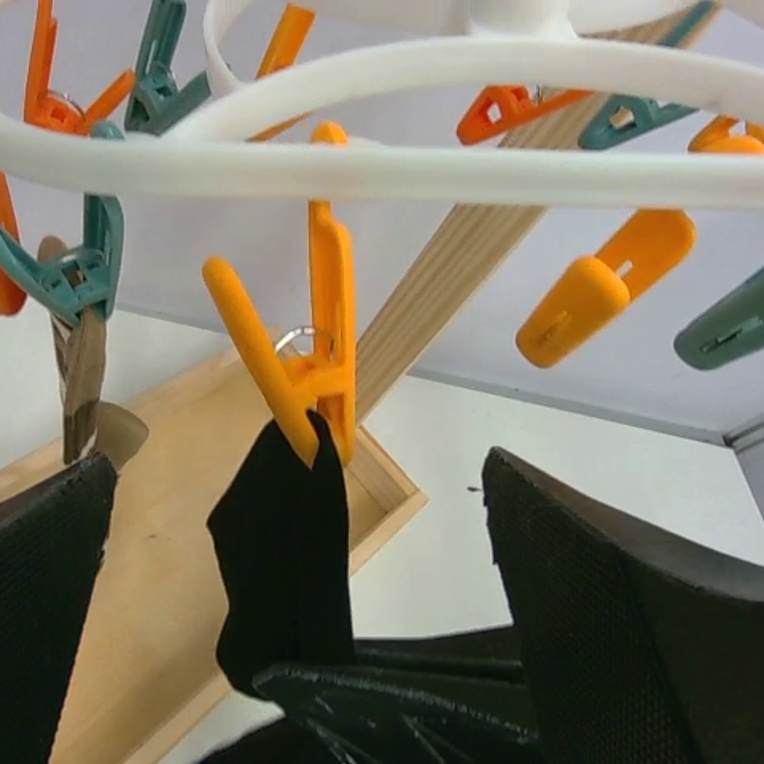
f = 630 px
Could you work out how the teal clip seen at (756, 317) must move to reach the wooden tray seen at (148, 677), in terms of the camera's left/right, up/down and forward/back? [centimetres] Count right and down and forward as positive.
[-23.3, +24.2, +31.9]
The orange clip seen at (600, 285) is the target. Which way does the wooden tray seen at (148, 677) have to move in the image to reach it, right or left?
right
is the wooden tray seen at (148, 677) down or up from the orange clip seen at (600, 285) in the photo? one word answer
down
